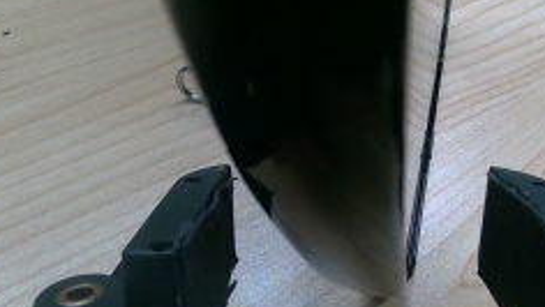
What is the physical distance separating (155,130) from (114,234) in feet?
0.133

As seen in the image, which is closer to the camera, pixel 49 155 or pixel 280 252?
pixel 280 252

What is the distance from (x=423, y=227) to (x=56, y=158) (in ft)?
0.363

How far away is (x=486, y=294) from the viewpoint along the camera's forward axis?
127mm

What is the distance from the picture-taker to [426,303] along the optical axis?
0.410 feet

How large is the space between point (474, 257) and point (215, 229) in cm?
8.4

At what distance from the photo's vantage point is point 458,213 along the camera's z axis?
14.6cm

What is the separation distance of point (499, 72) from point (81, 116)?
0.156 metres

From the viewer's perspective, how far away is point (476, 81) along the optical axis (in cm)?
19.0

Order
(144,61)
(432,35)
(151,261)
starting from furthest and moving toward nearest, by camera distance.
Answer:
(432,35), (144,61), (151,261)

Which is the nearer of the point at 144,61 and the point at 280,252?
the point at 280,252

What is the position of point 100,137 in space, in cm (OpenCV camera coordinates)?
(-5.3, -0.5, 16.2)

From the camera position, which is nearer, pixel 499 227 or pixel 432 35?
pixel 499 227

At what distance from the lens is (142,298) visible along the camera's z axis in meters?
0.069

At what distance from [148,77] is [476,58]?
0.129m

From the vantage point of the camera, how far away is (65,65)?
0.608ft

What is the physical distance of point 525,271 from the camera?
80mm

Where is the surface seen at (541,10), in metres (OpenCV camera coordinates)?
(0.127, -0.068, 0.231)

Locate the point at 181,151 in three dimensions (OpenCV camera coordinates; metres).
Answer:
(-0.028, -0.001, 0.159)

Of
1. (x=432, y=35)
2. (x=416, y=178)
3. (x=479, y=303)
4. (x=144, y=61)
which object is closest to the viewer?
(x=479, y=303)

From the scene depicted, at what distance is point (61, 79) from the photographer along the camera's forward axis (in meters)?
0.180

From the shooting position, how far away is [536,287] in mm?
76
